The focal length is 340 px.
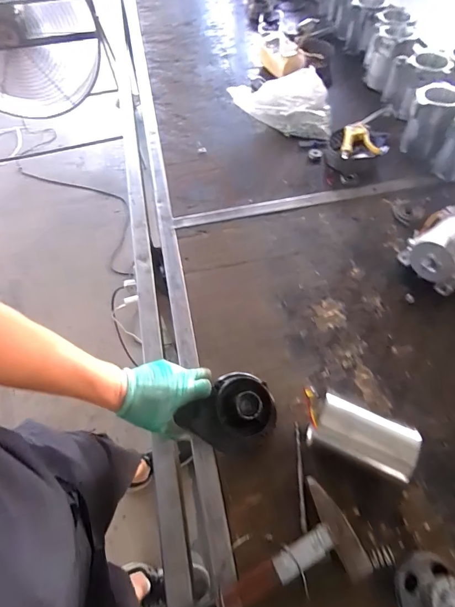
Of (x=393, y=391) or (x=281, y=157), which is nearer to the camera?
(x=393, y=391)

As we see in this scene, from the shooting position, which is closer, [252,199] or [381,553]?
[381,553]

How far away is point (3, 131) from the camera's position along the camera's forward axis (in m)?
2.209

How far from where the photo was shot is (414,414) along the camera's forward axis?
0.565m

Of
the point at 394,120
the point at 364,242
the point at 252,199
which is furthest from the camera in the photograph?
the point at 394,120

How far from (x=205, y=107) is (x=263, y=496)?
1.018 m

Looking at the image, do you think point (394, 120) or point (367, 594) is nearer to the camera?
point (367, 594)

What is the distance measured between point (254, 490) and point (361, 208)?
0.638 meters

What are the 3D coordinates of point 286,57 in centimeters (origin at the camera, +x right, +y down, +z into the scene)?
(17.6, -73.4, 102.3)

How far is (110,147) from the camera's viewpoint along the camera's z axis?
79.44 inches

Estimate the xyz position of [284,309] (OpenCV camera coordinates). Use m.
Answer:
(0.112, 0.011, 0.677)

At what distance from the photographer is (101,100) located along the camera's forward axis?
210.7cm

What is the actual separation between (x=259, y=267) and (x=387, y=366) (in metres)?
0.309

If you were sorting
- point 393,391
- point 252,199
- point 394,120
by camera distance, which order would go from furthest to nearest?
point 394,120 > point 252,199 > point 393,391

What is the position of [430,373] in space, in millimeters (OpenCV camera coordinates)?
(354, 122, 597)

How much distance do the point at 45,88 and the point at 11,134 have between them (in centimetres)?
56.4

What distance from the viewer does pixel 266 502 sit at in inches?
20.18

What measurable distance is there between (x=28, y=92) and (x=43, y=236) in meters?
0.792

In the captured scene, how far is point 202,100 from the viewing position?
104.2cm

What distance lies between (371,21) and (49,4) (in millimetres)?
1465

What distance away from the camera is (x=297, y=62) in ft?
3.401

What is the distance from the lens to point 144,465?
113.2cm

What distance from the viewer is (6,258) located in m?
1.747
